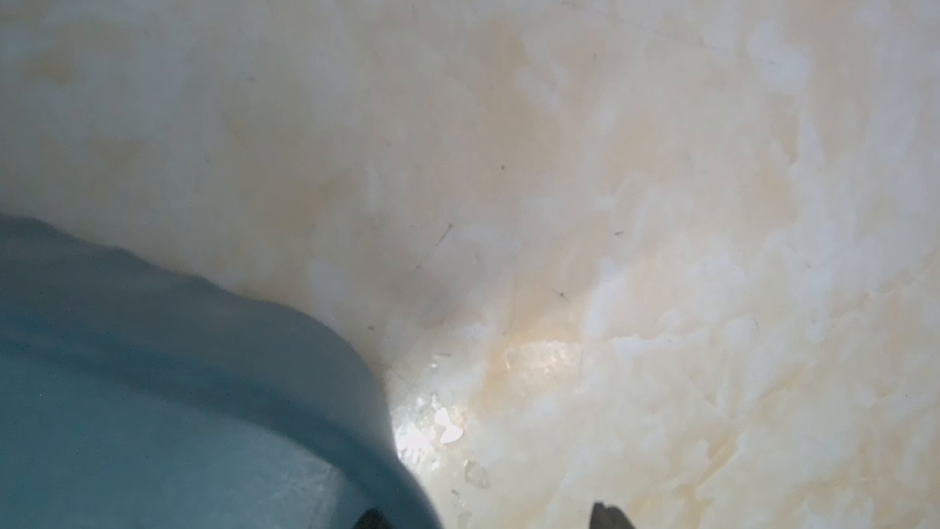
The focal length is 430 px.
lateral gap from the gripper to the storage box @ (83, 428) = 10.4 centimetres left
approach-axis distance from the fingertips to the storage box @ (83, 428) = 1.7 centimetres
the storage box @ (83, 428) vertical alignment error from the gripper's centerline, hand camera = 0.6 centimetres up
